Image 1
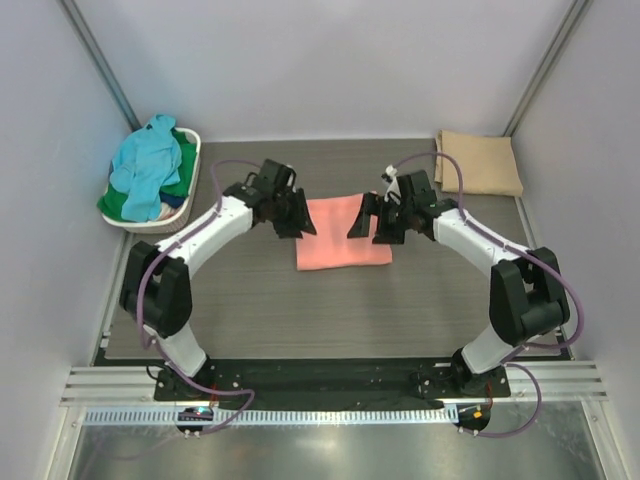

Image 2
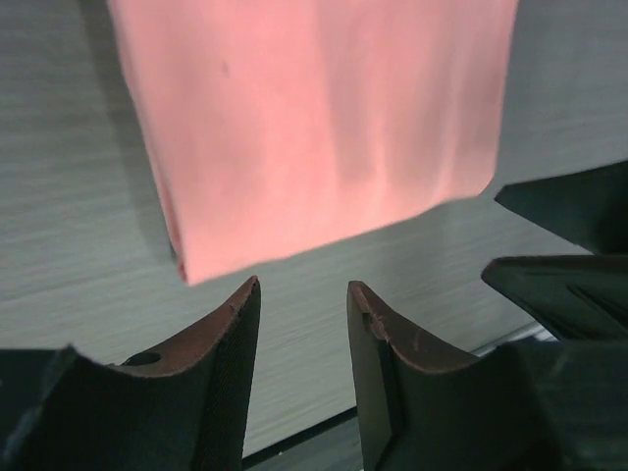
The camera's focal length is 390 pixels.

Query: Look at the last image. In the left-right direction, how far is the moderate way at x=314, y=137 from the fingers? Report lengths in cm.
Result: 0.4 cm to the right
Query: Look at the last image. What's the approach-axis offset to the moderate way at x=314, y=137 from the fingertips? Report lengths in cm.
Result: ~9.5 cm
